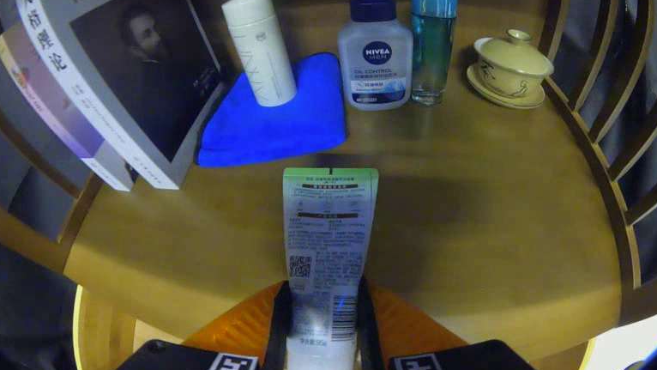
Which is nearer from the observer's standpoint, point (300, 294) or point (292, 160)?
point (300, 294)

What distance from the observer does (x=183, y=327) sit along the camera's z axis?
157 mm

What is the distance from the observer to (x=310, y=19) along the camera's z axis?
0.261 metres

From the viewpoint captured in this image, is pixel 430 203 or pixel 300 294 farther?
pixel 430 203

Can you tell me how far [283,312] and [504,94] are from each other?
0.894ft

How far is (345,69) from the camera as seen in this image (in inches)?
8.49

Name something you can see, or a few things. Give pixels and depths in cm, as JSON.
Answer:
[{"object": "blue cloth", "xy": [276, 124], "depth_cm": 23.1}, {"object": "countertop", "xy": [503, 222], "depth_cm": 17.3}, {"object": "white pump bottle", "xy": [255, 38], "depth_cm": 19.5}, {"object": "white tube", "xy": [328, 257], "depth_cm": 12.2}]

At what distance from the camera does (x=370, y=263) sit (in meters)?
0.173

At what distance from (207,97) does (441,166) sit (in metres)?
0.244

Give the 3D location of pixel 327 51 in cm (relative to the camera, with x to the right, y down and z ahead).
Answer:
(-0.2, -18.1, 29.9)

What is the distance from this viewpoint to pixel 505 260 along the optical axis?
0.156 m

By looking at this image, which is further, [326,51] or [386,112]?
[326,51]

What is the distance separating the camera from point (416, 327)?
9.1 cm

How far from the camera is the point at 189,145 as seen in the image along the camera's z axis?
0.802 feet

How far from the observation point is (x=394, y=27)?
0.174 m

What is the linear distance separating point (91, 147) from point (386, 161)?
26.5cm

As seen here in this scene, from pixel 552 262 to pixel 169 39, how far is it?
37.5 cm

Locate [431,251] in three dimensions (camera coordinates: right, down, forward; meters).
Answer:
(0.067, 0.050, 0.171)
